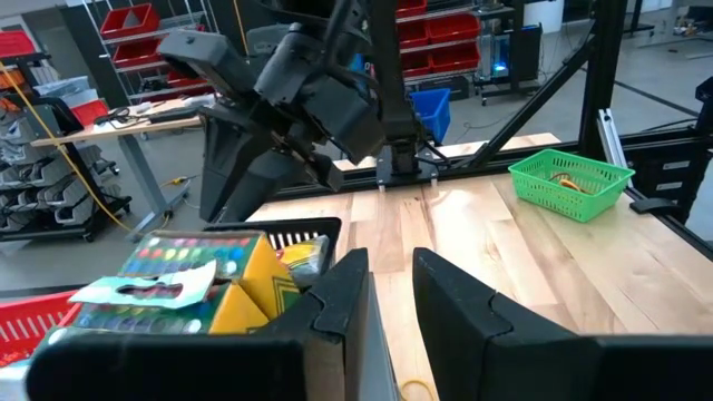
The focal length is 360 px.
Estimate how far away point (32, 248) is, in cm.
258.5
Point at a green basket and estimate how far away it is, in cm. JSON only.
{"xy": [597, 177], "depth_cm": 59.5}
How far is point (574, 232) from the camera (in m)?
0.54
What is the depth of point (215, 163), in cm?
26.0
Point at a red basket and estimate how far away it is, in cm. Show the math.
Pixel: (453, 28)
Edge pixels: (428, 31), (479, 24)
Apparent size = √((479 − 428)² + (31 − 24)²) = 51 px
Physical size ≈ 50.8 cm
Distance = focal length × physical size ÷ apparent size = 360 × 50.8 ÷ 51 = 358.6 cm
